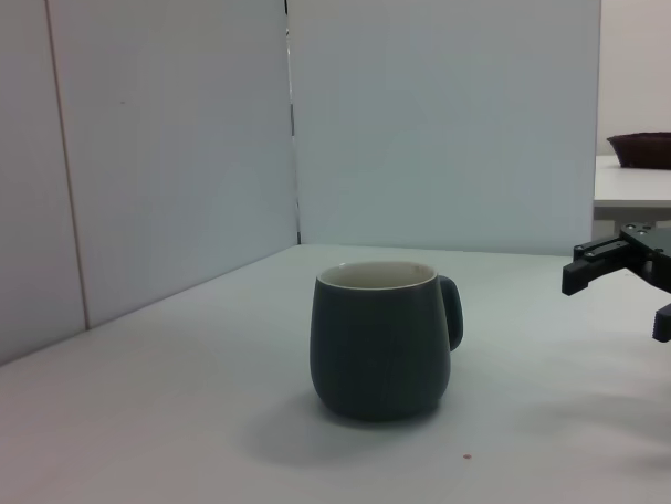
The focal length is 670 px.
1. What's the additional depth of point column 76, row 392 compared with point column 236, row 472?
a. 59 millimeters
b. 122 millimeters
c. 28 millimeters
b
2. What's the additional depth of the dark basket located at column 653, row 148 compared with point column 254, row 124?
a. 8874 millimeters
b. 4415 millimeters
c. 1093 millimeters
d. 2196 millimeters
c
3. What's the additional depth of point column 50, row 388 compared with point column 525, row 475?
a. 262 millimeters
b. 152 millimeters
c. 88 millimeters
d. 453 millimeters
b
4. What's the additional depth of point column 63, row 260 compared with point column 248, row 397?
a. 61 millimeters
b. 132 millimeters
b
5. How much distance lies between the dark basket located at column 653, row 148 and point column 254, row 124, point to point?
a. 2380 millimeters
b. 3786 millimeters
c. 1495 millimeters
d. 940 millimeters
c
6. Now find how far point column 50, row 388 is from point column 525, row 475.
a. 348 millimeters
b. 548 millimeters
a
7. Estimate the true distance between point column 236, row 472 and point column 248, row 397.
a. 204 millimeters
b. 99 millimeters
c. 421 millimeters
b
